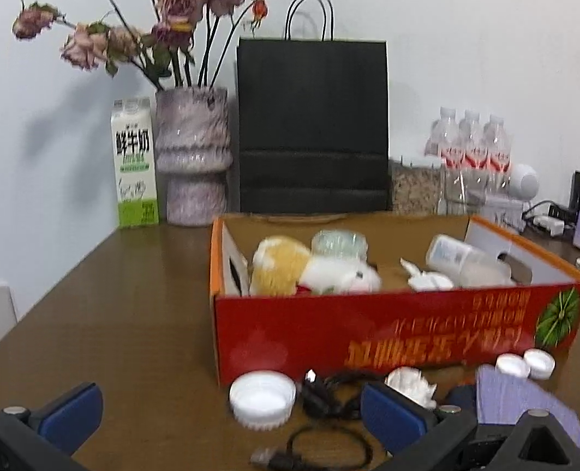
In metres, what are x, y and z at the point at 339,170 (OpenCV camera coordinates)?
(0.085, -0.111, 0.688)

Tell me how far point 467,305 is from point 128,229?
58.0 centimetres

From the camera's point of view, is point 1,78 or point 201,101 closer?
point 201,101

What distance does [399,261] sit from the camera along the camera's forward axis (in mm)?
500

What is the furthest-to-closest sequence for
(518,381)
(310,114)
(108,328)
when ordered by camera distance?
(310,114) → (108,328) → (518,381)

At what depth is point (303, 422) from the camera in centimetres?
23.5

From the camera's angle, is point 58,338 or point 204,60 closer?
point 58,338

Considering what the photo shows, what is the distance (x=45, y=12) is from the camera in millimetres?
500

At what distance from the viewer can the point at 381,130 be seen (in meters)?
0.672

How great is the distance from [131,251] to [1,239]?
491mm

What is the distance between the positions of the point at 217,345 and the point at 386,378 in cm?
12.0

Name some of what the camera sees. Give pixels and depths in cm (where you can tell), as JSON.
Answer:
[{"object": "translucent plastic bottle", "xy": [468, 261], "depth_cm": 39.9}, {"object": "fluffy yellow-and-white plush", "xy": [310, 269], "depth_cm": 36.2}, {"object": "round white ridged cap", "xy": [263, 400], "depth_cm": 23.2}, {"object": "thin black cable", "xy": [323, 452]}, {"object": "matte black paper bag", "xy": [312, 125], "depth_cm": 67.0}, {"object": "pale green round container", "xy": [340, 242], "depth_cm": 41.9}]

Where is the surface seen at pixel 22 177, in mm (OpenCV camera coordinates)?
(-576, -145, 749)

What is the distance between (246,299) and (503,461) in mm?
191

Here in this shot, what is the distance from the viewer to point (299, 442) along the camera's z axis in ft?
0.714

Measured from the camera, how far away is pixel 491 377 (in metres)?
0.226

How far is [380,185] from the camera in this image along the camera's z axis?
697 mm

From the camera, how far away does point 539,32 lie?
73.9 cm
